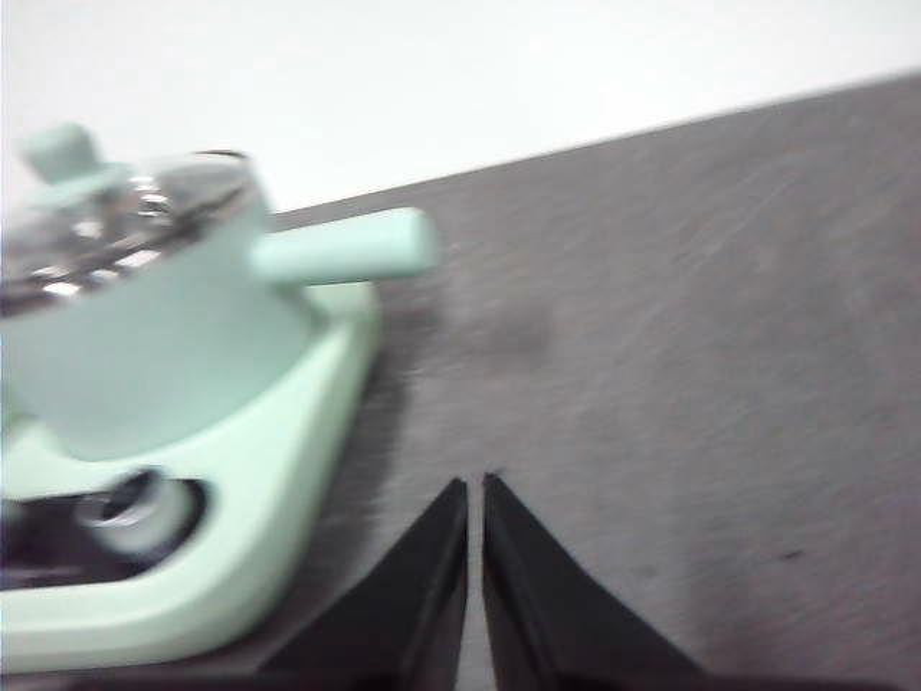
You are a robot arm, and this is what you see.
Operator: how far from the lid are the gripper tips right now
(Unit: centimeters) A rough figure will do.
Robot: Roughly 23 cm
